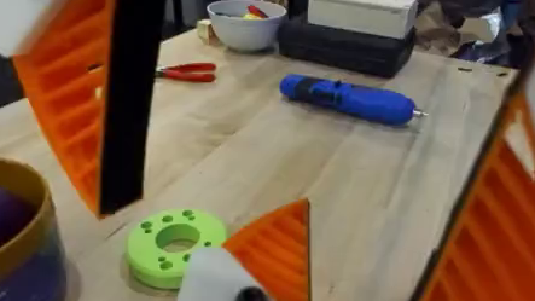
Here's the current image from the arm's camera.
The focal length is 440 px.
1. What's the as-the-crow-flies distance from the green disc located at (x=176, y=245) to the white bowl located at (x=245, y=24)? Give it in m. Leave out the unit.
0.536
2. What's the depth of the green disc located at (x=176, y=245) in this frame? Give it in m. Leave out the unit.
0.404
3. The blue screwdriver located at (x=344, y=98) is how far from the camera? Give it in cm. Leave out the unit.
63.4
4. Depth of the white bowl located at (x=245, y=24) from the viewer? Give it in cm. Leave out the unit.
80.1
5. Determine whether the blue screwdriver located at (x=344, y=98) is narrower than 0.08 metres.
yes
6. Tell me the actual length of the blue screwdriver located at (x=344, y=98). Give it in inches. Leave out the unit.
8.4
